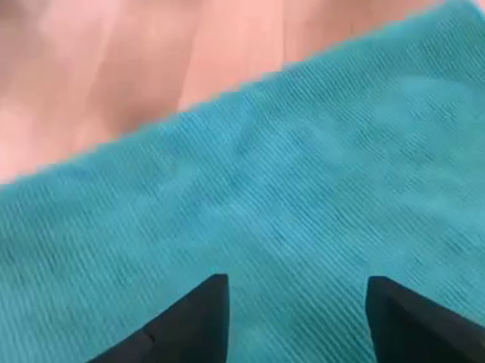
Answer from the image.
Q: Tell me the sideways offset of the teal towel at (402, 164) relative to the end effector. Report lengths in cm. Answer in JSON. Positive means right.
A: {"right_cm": 4.4}
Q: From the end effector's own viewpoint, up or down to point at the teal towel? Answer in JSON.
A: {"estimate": "up"}
